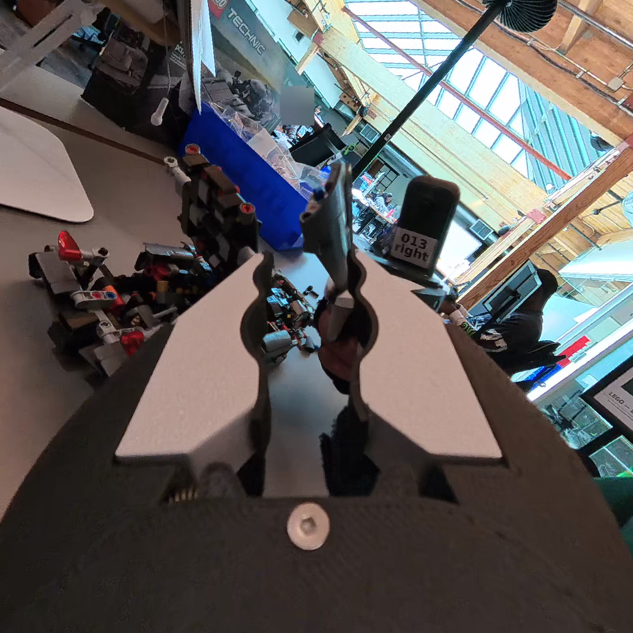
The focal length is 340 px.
In terms of distance from the camera, by what margin does pixel (564, 341) exceed pixel (248, 493)? Measure in cm.
439 cm.
Judge whether pixel (113, 15) lies more than 100 cm away from the camera. True or false?
True.
Find the depth of pixel (348, 486). Measure in cm.
28 cm.
From where this photo was taken, how far away is pixel (15, 157)? Measure in cm.
28 cm.
So how far away from us is pixel (545, 434) in this picture? Measure in cm.
7 cm.
What is the Euclidean distance between pixel (564, 341) and pixel (15, 157)? Measure in cm.
559 cm.
For this image, determine the depth of pixel (35, 412). Measure in cm.
16 cm.
dist pixel (348, 486) to pixel (545, 434)? Measure in cm.
24 cm.
